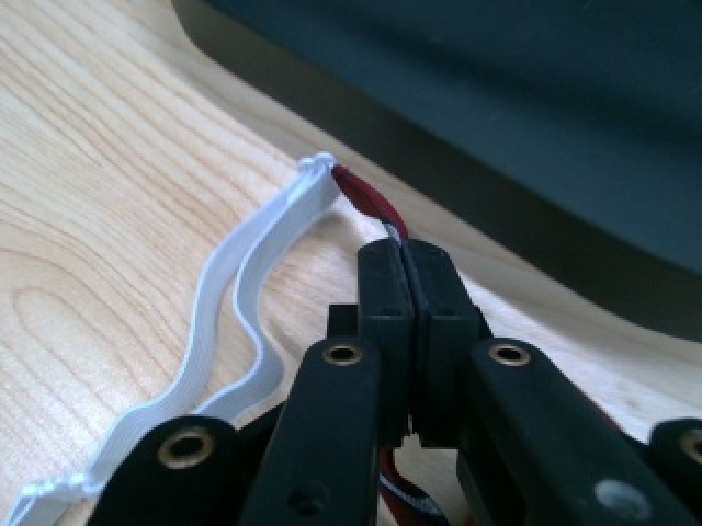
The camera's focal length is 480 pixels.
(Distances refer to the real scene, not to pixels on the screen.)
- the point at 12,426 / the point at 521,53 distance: 19.3 centimetres
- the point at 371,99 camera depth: 12.7 centimetres
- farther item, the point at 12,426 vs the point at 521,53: The point at 521,53
